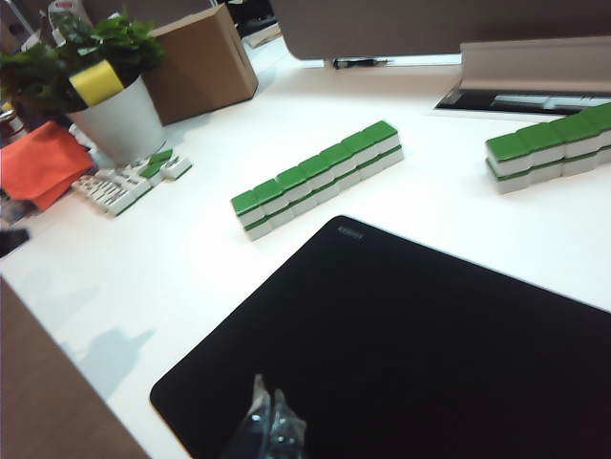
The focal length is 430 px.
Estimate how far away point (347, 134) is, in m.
0.68
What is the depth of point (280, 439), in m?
0.08
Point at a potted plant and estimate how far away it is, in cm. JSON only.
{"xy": [122, 120], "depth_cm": 78.7}
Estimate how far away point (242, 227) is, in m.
0.58
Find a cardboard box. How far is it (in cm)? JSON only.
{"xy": [200, 62], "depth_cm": 88.4}
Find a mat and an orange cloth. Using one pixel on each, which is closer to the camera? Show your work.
Mat: pixel (411, 345), depth ~ 36.4 cm
Orange cloth: pixel (37, 163), depth ~ 81.6 cm
Depths: 36.4 < 81.6
Answer: mat
